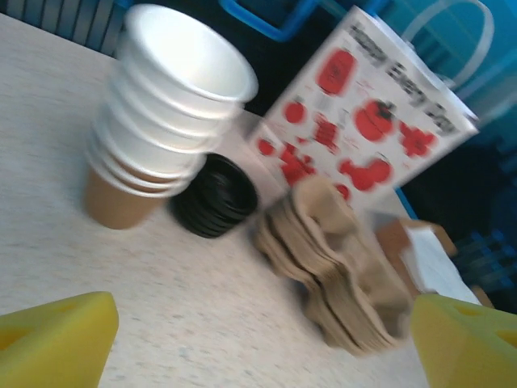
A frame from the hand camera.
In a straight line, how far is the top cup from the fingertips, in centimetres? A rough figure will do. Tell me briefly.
Measured at the fingertips, my distance to the top cup is 20 cm.

